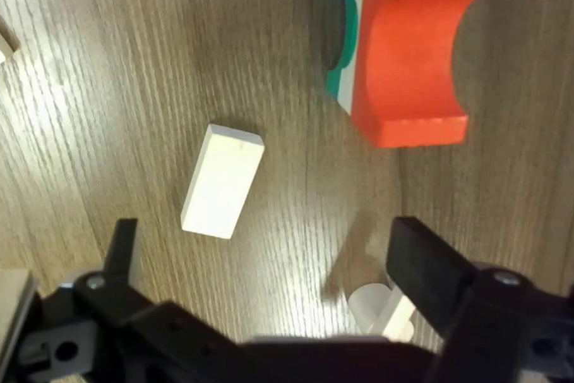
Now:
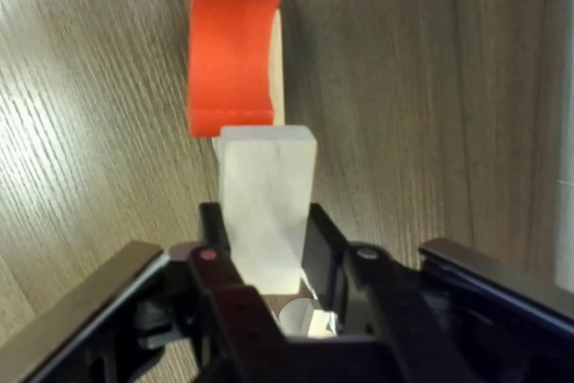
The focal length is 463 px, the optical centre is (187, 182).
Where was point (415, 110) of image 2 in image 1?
[542, 99]
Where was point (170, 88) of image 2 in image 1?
[292, 41]
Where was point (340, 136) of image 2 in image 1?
hidden
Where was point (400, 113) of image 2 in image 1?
[525, 100]
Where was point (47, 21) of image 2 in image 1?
out of view
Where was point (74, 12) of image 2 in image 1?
out of view
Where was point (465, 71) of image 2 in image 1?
out of view
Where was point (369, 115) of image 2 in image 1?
[493, 98]
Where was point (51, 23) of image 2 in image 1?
out of view
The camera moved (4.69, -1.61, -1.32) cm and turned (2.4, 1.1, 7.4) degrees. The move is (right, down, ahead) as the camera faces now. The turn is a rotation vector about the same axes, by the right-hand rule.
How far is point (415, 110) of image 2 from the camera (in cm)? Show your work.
In image 1: (542, 99)
Lens distortion: small
Without the rotation = (542, 99) rotated by (-2.4, -1.1, -7.4) degrees = (513, 77)
Parallax in x = 513 - 415 = 98 px
Pixels from centre = 513 - 187 = 326 px
Depth = (focal length * move right - pixels from centre * move ahead) / parallax = (463 * 4.69 - 326 * (-1.32)) / 98 = (2171.47 - (-430.32)) / 98 = 2601.79 / 98 = 26.5 cm
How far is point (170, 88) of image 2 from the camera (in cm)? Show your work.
In image 1: (292, 41)
Lens distortion: small
Without the rotation = (292, 41) rotated by (-2.4, -1.1, -7.4) degrees = (264, 51)
Parallax in x = 264 - 170 = 94 px
Pixels from centre = 264 - 187 = 77 px
Depth = (focal length * move right - pixels from centre * move ahead) / parallax = (463 * 4.69 - 77 * (-1.32)) / 94 = (2171.47 - (-101.64)) / 94 = 2273.11 / 94 = 24.2 cm
